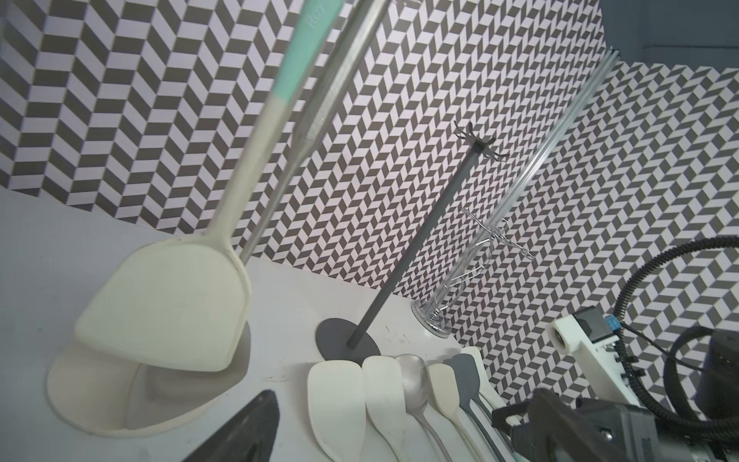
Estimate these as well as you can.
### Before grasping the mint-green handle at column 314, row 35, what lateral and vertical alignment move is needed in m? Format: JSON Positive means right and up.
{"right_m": -0.049, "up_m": 0.126}

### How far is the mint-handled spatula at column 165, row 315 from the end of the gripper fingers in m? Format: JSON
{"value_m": 0.200}

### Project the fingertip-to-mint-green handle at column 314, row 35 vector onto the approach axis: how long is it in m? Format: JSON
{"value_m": 0.138}

